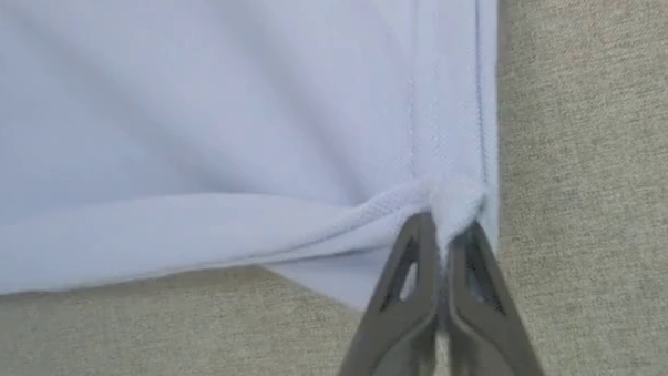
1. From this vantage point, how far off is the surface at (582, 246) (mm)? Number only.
147
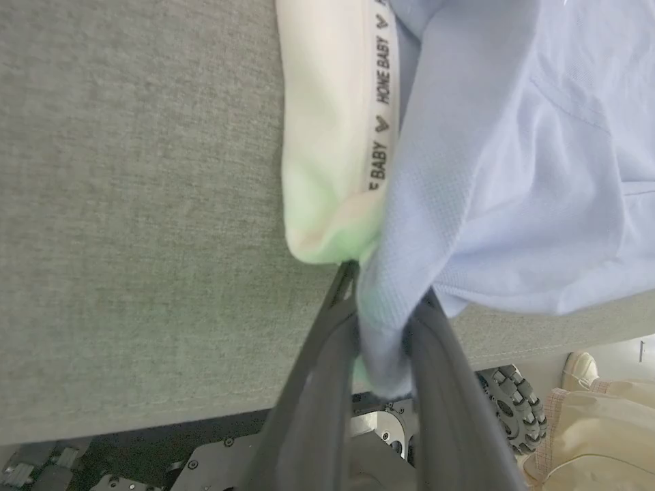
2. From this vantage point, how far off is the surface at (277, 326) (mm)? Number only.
144
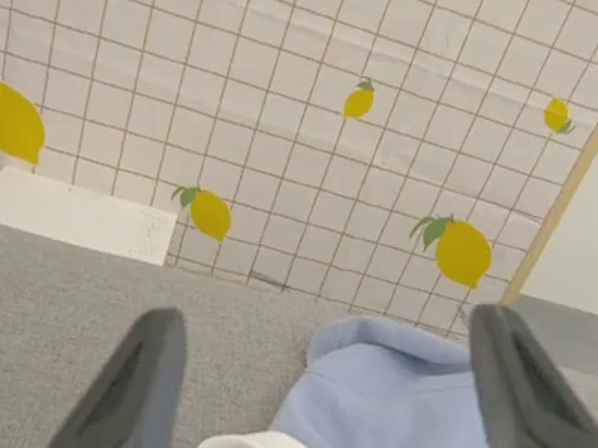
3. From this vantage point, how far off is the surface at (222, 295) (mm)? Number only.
436
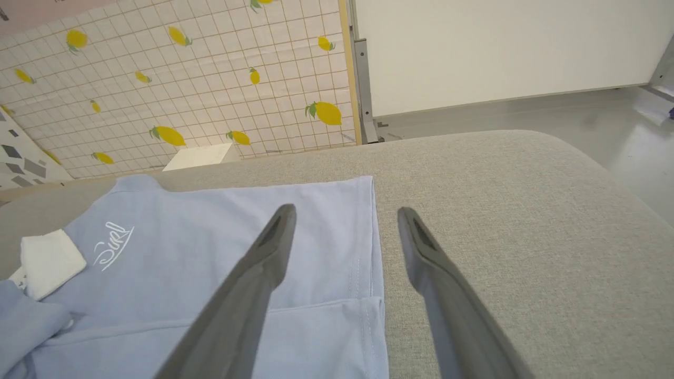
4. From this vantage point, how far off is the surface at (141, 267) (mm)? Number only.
284
